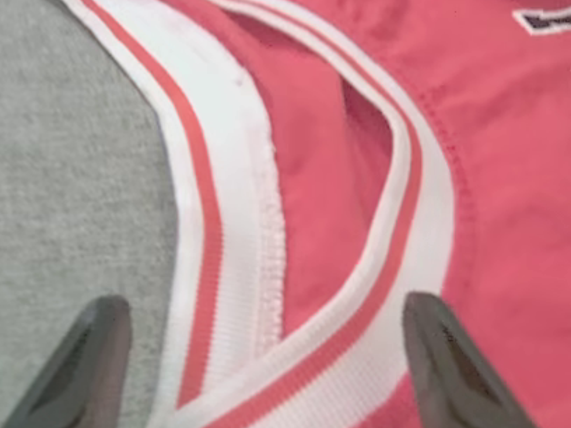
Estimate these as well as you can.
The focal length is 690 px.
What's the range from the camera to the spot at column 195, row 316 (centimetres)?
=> 12.0 cm
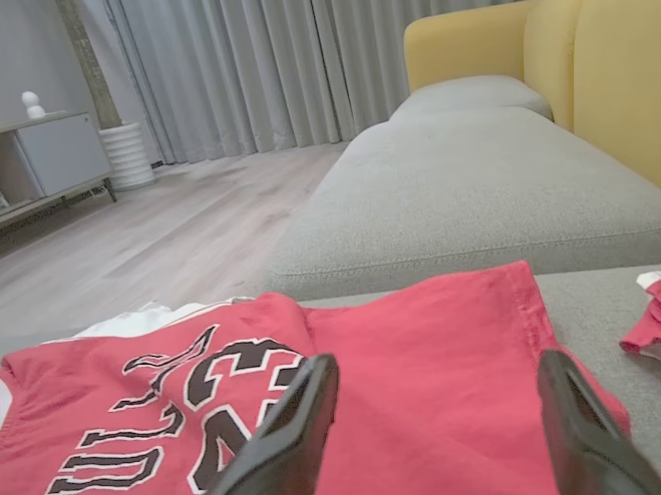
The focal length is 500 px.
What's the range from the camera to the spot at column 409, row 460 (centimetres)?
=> 20.1 cm
